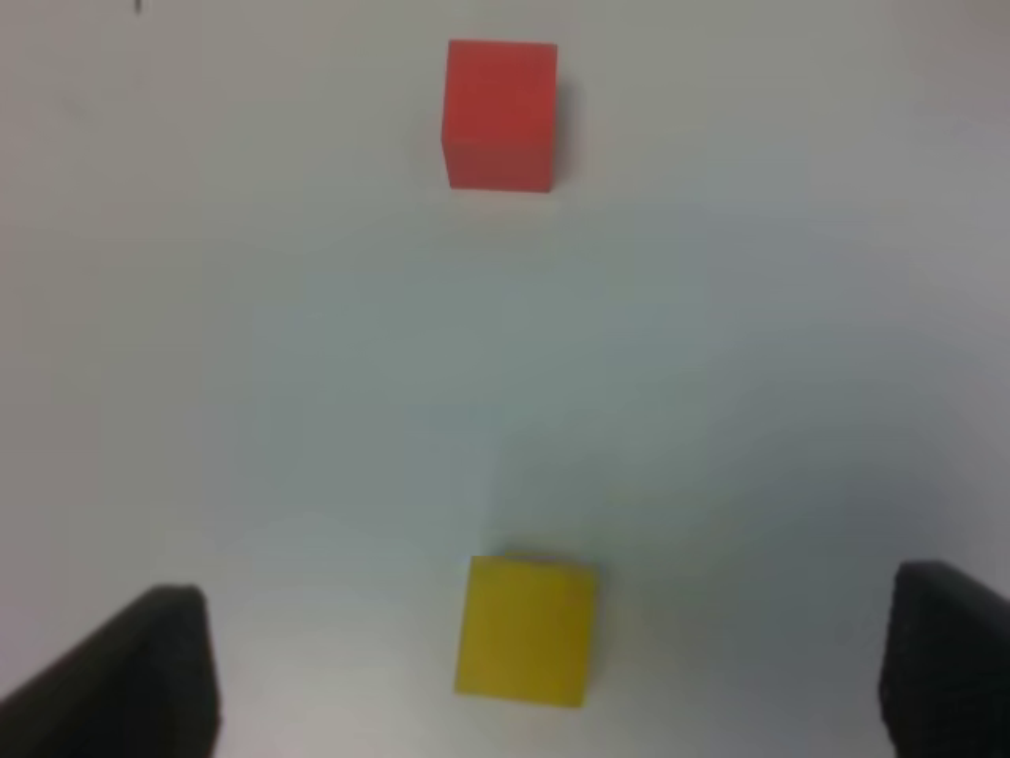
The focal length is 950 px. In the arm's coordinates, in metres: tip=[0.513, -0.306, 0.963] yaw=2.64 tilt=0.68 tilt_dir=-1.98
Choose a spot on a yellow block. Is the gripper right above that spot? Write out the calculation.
Yellow block: at (527, 616)
Spot straight below the gripper: (559, 647)
Offset right in the picture ≈ -0.010 m
Offset up in the picture ≈ 0.009 m
Picture right, in the arm's axes = (cos(yaw), sin(yaw)) = (cos(2.64), sin(2.64)) = (-0.877, 0.481)
Picture up, in the arm's axes = (-sin(yaw), cos(yaw)) = (-0.481, -0.877)
Move = offset right × picture right + offset up × picture up = -0.010 × (-0.877, 0.481) + 0.009 × (-0.481, -0.877) = (0.004, -0.013) m
Goal = tip + move = (0.513, -0.306) + (0.004, -0.013) = (0.517, -0.319) m
Distance to move = √(0.004² + (-0.013)²) = 0.014 m
Lined up (within 0.02 m)? 0.014 < 0.02, so yes
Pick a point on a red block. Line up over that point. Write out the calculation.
Red block: at (499, 82)
Spot straight below the gripper: (559, 647)
Offset right in the picture ≈ -0.018 m
Offset up in the picture ≈ 0.203 m
Picture right, in the arm's axes = (cos(yaw), sin(yaw)) = (cos(2.64), sin(2.64)) = (-0.877, 0.481)
Picture up, in the arm's axes = (-sin(yaw), cos(yaw)) = (-0.481, -0.877)
Move = offset right × picture right + offset up × picture up = -0.018 × (-0.877, 0.481) + 0.203 × (-0.481, -0.877) = (-0.082, -0.187) m
Goal = tip + move = (0.513, -0.306) + (-0.082, -0.187) = (0.431, -0.493) m
Distance to move = √((-0.082)² + (-0.187)²) = 0.204 m
Lined up to begin with (within 0.02 m)? 0.204 ≥ 0.02, so no
